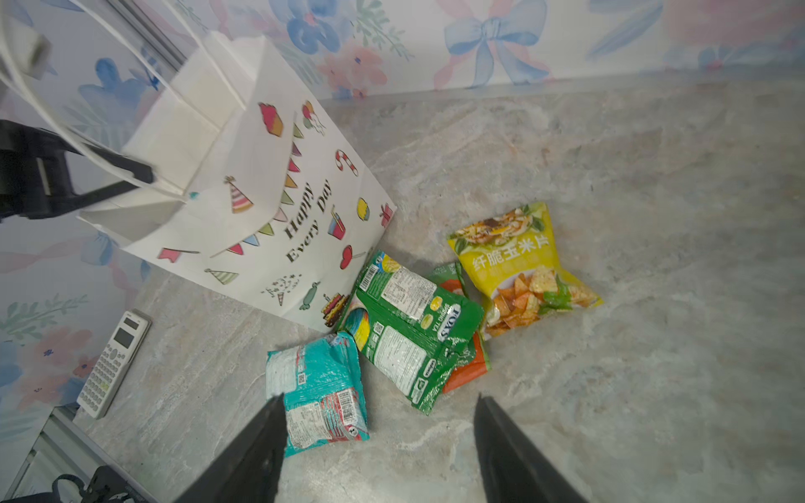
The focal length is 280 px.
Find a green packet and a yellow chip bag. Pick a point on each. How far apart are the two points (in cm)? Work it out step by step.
Green packet: pixel (412, 325), depth ≈ 33.7 cm
Yellow chip bag: pixel (504, 248), depth ≈ 33.8 cm
Offset in the image plane ≈ 14.1 cm
Depth offset = 33.8 − 33.7 = 0.1 cm
Straight-line distance = √(offset in the image plane² + depth offset²) = √(14.1² + 0.1²) = 14.1 cm
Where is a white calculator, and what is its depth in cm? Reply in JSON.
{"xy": [102, 385], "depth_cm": 52.3}
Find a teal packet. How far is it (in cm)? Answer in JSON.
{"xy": [314, 372], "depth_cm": 36.1}
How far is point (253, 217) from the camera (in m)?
0.23
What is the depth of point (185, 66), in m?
0.29
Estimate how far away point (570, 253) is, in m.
0.35
